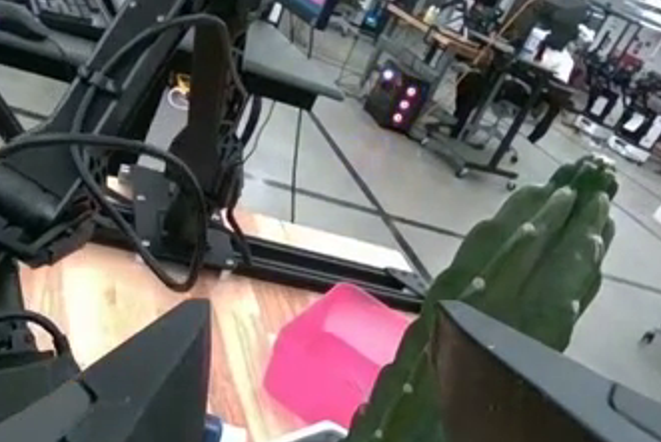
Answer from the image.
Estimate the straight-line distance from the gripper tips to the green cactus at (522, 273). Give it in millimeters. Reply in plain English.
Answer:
Right now, the green cactus at (522, 273) is 212 mm from the gripper tips.
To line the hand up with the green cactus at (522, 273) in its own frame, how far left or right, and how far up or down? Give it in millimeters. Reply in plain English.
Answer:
To center the green cactus at (522, 273) on the tool axis, the gripper moves 107 mm to the right and 72 mm down.
